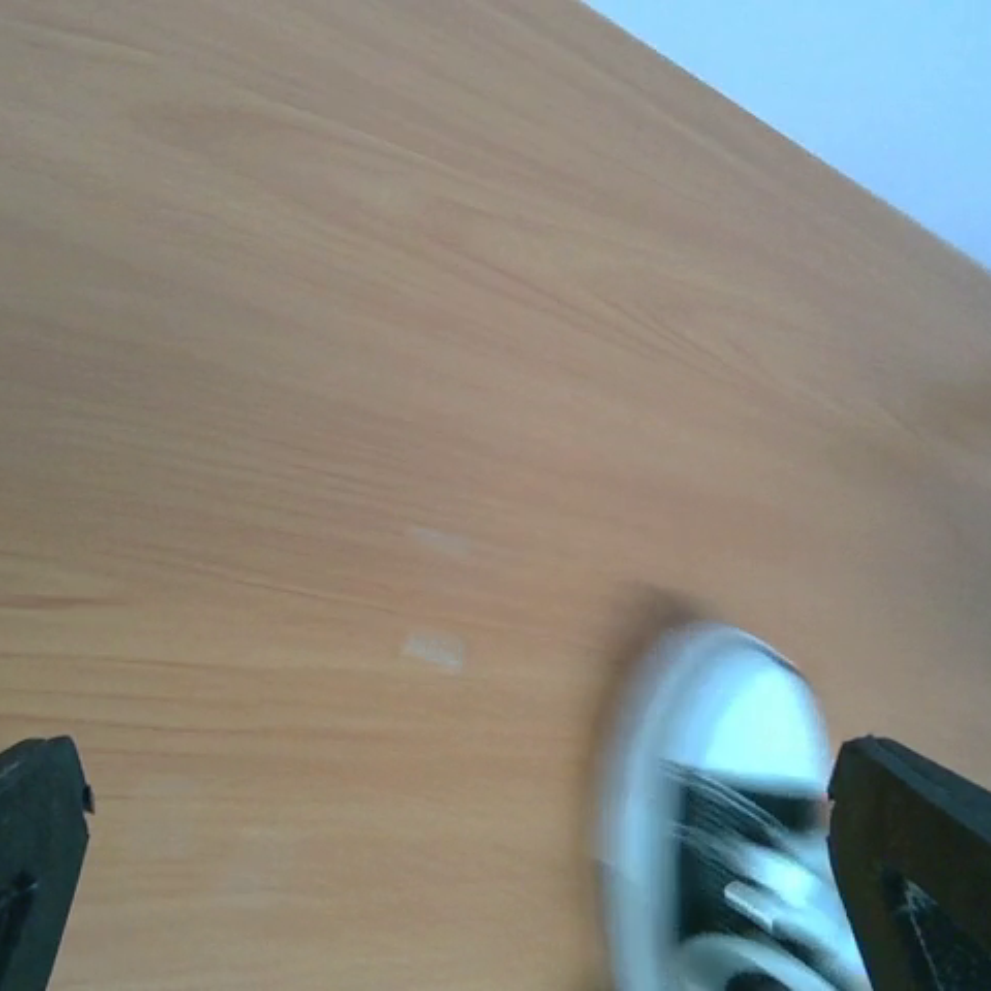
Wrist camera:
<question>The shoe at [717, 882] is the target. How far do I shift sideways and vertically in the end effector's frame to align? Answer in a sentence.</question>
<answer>It's 85 mm to the right and 151 mm down in the gripper's frame.</answer>
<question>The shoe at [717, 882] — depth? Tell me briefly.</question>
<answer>Roughly 261 mm.</answer>
